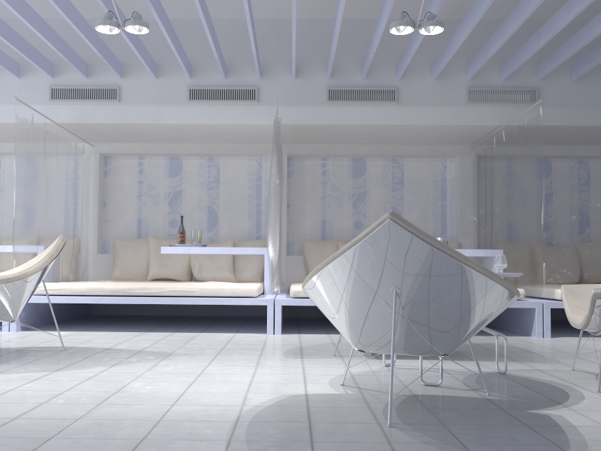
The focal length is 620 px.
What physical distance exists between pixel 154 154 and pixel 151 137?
1.34 ft

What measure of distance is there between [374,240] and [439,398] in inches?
33.5

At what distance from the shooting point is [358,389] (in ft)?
9.25

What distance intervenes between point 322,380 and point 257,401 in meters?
0.57

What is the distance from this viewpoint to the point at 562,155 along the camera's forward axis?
729cm

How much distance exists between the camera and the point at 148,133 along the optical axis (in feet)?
21.9

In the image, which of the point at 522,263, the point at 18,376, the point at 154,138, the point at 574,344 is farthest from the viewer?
the point at 154,138

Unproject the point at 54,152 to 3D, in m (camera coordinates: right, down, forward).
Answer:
(-2.41, -0.71, 6.04)

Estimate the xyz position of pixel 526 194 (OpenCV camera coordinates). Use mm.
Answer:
(1993, -270, 5541)

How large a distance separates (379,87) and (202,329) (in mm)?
2967

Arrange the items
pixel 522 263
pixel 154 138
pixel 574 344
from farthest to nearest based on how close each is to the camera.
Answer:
pixel 154 138 → pixel 522 263 → pixel 574 344

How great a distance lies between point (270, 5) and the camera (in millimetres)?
6028

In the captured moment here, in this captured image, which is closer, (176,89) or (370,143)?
(176,89)

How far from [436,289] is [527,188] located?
361 centimetres

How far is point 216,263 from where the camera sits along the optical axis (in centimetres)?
693

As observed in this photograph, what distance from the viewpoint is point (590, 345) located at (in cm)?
467

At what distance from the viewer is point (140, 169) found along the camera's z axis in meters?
7.41

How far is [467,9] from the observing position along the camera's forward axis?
20.1ft

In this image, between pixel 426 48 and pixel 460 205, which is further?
pixel 460 205

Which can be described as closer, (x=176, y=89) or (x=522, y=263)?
(x=522, y=263)

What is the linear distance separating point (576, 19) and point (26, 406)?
20.3 ft

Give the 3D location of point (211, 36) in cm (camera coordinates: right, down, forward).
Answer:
(-74, -157, 517)

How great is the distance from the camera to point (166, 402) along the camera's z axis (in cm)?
248
